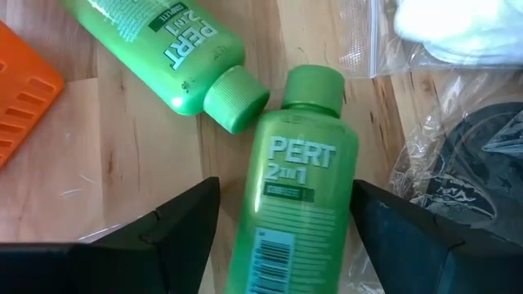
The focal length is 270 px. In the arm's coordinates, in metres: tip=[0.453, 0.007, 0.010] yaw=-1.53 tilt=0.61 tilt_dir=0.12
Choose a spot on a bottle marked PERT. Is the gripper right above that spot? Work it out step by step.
Bottle marked PERT: at (298, 196)
Spot straight below the gripper: (287, 195)
Offset right in the picture ≈ 0.002 m
Offset up in the picture ≈ -0.002 m
Picture right, in the arm's axes = (cos(yaw), sin(yaw)) = (cos(-1.53), sin(-1.53)) = (0.041, -0.999)
Picture up, in the arm's axes = (-sin(yaw), cos(yaw)) = (0.999, 0.041)
Move = offset right × picture right + offset up × picture up = 0.002 × (0.041, -0.999) + (-0.002) × (0.999, 0.041) = (-0.002, -0.002) m
New position = tip + move = (0.453, 0.007) + (-0.002, -0.002) = (0.451, 0.005) m
Distance to move = √((-0.002)² + (-0.002)²) = 0.003 m
Lined up (within 0.02 m)? 0.003 < 0.02, so yes
